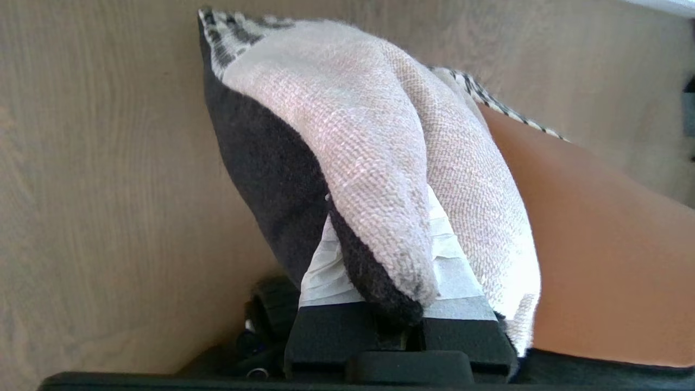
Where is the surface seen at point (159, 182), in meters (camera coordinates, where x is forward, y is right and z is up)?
(0.464, -0.249, 0.023)

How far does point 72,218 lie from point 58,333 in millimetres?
160

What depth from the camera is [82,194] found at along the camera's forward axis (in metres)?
0.426

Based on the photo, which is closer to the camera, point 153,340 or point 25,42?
point 25,42

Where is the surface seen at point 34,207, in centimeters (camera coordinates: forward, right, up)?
(40.6, -36.4, -0.9)

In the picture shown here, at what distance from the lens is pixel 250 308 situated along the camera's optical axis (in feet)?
1.706

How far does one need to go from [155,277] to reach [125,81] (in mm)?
261

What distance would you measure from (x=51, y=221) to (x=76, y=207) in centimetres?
3.0

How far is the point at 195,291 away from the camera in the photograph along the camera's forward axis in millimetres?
527

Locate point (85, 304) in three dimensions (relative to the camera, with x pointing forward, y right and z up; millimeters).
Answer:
(462, -347, -138)

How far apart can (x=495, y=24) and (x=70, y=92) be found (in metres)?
0.678

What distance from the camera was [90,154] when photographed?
419 millimetres

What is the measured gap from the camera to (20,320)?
434mm

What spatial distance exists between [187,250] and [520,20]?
2.400ft

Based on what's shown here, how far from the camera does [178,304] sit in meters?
0.520

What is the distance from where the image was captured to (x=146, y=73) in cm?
42.4

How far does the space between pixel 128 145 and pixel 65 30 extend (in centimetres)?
13.2

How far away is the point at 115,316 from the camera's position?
484mm

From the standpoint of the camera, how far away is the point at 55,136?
397mm
